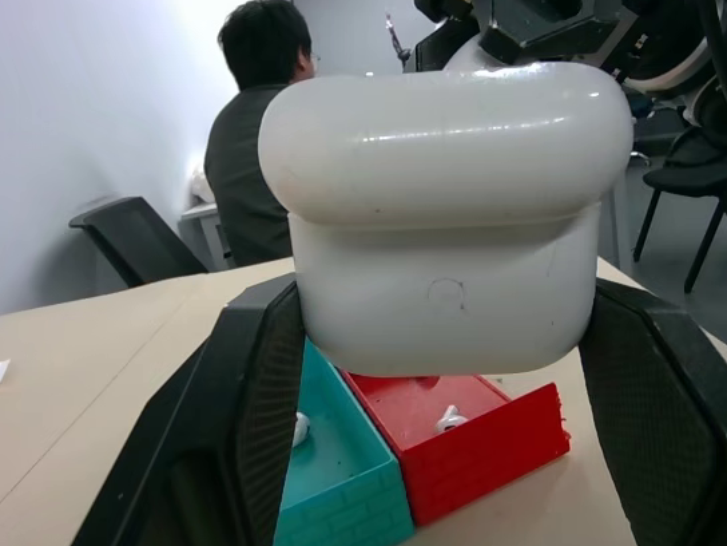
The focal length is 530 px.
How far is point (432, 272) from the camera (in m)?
0.083
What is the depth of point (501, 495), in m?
0.250
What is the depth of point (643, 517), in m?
0.071
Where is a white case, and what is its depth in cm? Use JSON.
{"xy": [448, 236], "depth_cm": 8.2}
